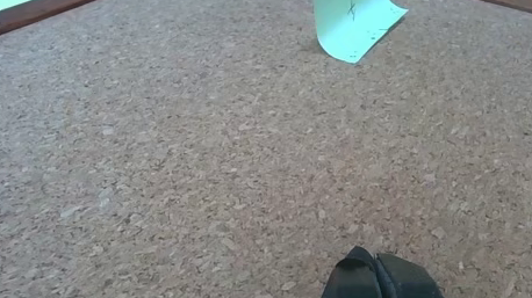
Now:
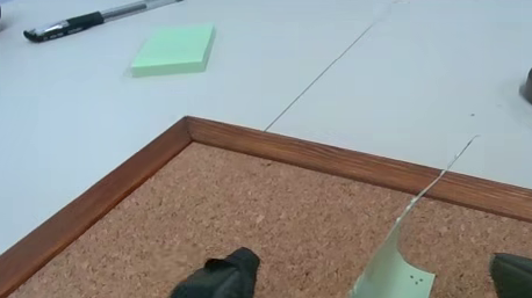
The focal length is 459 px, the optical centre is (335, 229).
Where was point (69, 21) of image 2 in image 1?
out of view
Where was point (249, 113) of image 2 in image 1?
out of view
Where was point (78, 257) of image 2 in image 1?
out of view
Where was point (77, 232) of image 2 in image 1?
out of view
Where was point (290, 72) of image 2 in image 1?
out of view
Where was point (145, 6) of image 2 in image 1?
out of view
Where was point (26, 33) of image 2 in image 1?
out of view
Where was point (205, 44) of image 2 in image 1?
out of view
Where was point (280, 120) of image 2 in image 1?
out of view
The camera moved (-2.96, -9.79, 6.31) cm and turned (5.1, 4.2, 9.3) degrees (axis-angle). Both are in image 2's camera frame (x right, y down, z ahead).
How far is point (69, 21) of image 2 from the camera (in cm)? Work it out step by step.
Match in image 1: out of view, so can't triangulate
Estimated depth: about 40.0 cm
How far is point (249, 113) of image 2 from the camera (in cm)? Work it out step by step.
Match in image 1: out of view, so can't triangulate
Estimated depth: about 26.8 cm
